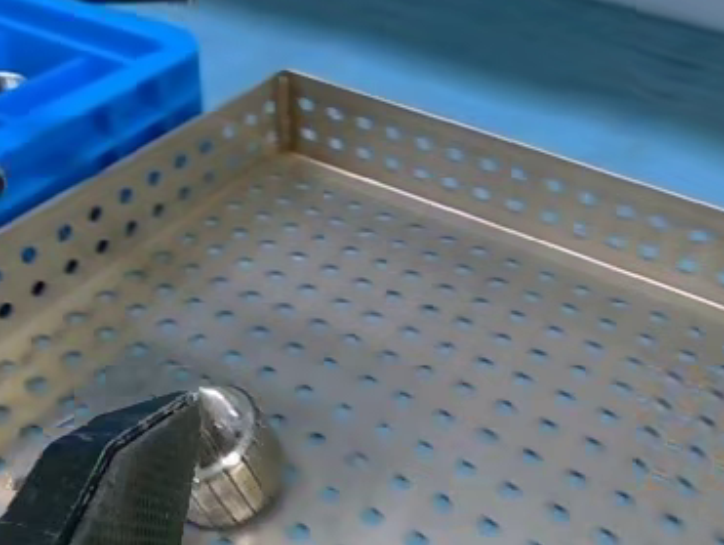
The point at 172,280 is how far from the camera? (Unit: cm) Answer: Approximately 29.5 cm.
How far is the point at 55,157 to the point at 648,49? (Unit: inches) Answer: I get 14.0 in.
